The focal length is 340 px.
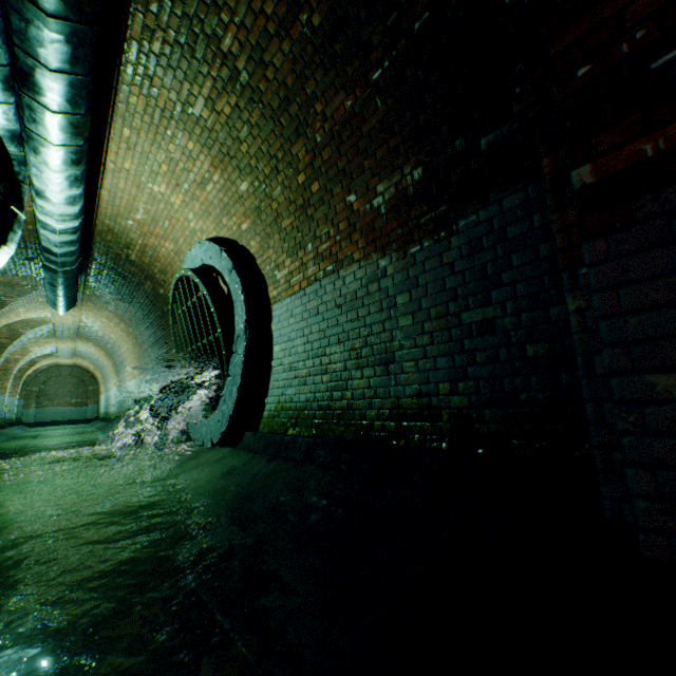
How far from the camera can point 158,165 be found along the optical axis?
16.5 ft

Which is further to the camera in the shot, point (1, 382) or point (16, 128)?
point (1, 382)

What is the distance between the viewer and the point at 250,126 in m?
3.84

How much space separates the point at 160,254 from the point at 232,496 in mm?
5742

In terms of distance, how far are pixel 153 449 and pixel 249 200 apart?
5.52 metres

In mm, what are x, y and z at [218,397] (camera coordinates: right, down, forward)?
(-1992, 992, 5617)

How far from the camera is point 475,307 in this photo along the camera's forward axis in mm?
2234

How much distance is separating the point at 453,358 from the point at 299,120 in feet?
9.37

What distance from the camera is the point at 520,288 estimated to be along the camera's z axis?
2.02m

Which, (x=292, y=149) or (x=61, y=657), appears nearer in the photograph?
(x=61, y=657)

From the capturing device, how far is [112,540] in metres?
2.91

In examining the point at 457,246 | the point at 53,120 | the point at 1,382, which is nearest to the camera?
the point at 457,246

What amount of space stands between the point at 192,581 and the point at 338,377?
1914mm

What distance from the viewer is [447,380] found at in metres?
2.37

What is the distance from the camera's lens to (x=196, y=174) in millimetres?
4855

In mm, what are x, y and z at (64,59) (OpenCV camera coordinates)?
(-2207, -2250, 2732)

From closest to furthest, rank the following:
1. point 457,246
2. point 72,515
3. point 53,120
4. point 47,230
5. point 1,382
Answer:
point 457,246
point 53,120
point 72,515
point 47,230
point 1,382

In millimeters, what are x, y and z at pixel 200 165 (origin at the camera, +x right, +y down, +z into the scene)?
(-1912, -2395, 4688)

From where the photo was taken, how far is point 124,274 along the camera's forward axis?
346 inches

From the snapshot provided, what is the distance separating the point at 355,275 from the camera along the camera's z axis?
126 inches

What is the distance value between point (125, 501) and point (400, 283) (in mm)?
4011

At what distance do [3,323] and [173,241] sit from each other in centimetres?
957
